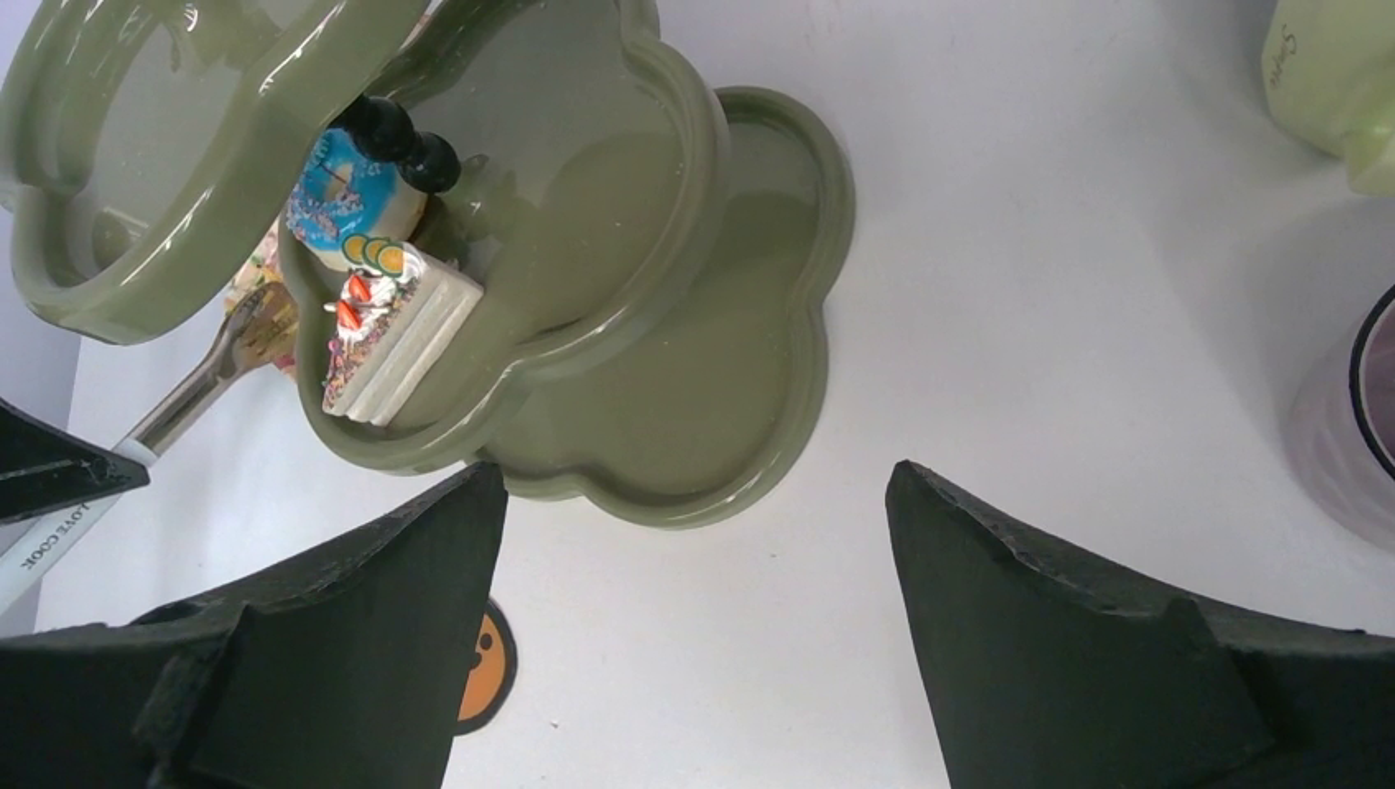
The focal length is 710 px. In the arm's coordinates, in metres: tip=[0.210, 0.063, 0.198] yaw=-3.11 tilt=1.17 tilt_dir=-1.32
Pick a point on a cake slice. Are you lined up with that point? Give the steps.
Cake slice: pixel (408, 299)
Going straight down, the gripper lands at: (890, 518)
Error right in the picture ≈ -0.145 m
Error up in the picture ≈ 0.077 m
Picture right, in the arm's axes = (cos(yaw), sin(yaw)) = (cos(-3.11), sin(-3.11)) = (-1.000, -0.032)
Picture up, in the arm's axes = (-sin(yaw), cos(yaw)) = (0.032, -1.000)
Move = error right * picture right + error up * picture up = -0.145 * (-1.000, -0.032) + 0.077 * (0.032, -1.000) = (0.147, -0.072) m
New position = tip + move = (0.210, 0.063) + (0.147, -0.072) = (0.357, -0.009) m
Length of the move = sqrt(0.147^2 + (-0.072)^2) = 0.164 m
Lined up (within 0.02 m)? 0.164 >= 0.02, so no
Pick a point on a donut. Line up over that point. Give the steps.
Donut: pixel (356, 201)
Going straight down, the gripper lands at: (890, 518)
Error right in the picture ≈ -0.181 m
Error up in the picture ≈ 0.126 m
Picture right, in the arm's axes = (cos(yaw), sin(yaw)) = (cos(-3.11), sin(-3.11)) = (-1.000, -0.032)
Picture up, in the arm's axes = (-sin(yaw), cos(yaw)) = (0.032, -1.000)
Move = error right * picture right + error up * picture up = -0.181 * (-1.000, -0.032) + 0.126 * (0.032, -1.000) = (0.185, -0.120) m
New position = tip + move = (0.210, 0.063) + (0.185, -0.120) = (0.395, -0.057) m
Length of the move = sqrt(0.185^2 + (-0.120)^2) = 0.221 m
Lined up to begin with (within 0.02 m)? 0.221 >= 0.02, so no
